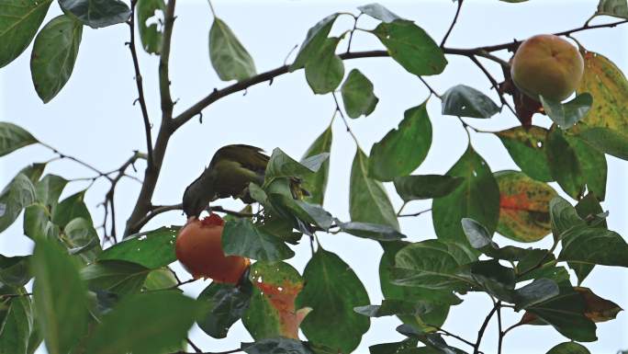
Set the gripper width for the leaf with brown spots near (523, 207): how wide is it? Use metres.

0.07 meters

Give me the width of the green leaf near (467, 199), please. Use metres.

0.06 meters

How much is the width of the green bird near (229, 178)? Use metres.

0.05 meters

Estimate the camera's range to the leaf with brown spots near (523, 207). Use metres.

1.31 meters

Along the viewing direction, how far away is the green leaf near (467, 199)? Use metres.

1.29 meters

